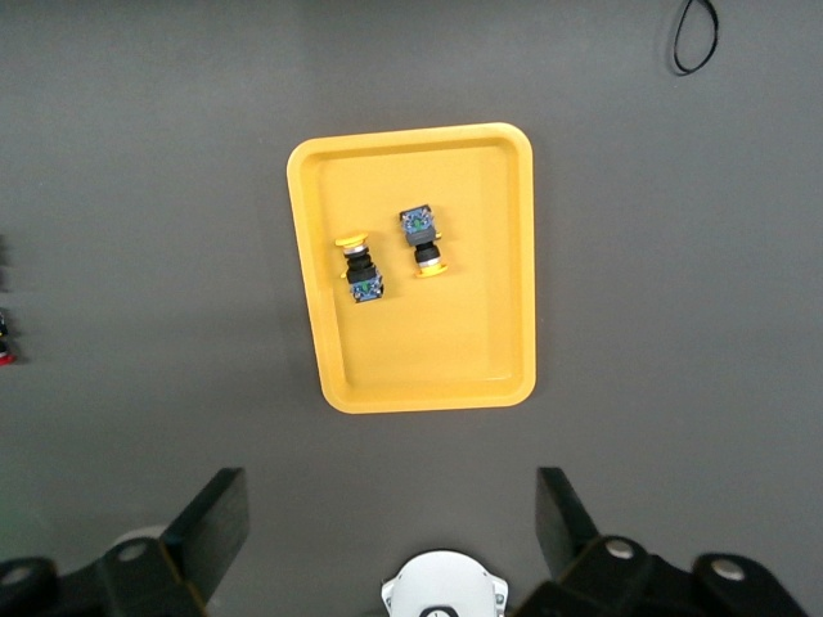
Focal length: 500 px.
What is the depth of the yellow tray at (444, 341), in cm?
59.9
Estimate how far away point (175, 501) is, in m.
0.735
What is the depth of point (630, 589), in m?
0.092
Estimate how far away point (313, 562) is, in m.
0.757
